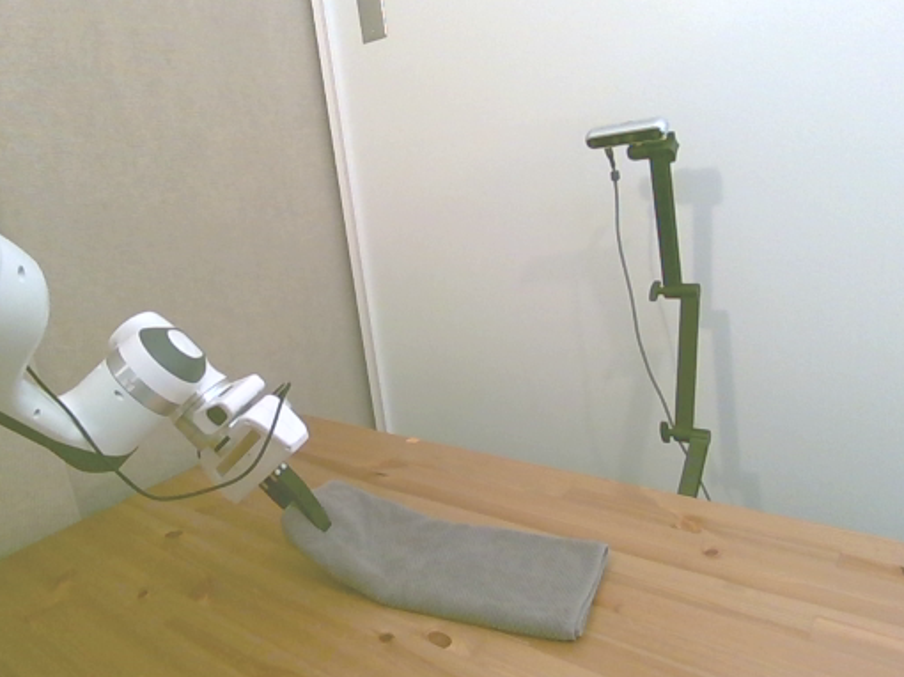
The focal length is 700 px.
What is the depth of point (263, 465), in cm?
85.5
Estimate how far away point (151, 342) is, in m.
0.759
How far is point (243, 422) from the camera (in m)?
0.818
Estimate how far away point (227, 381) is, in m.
0.875
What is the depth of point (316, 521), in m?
0.875
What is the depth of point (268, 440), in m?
0.823
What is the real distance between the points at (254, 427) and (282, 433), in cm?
4.0
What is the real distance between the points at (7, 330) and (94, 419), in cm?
20.0
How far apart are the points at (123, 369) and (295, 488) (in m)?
0.256
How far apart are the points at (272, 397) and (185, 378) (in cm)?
10.8
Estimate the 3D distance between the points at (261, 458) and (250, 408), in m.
0.072
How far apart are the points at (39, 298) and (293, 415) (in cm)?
32.1
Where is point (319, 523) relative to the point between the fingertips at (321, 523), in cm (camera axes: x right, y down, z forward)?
-0.1, -0.3, -1.2
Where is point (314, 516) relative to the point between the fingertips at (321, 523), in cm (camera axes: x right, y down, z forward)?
-0.7, -1.2, -1.3
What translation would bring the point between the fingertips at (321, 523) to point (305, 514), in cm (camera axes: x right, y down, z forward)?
-1.8, -1.4, -1.2
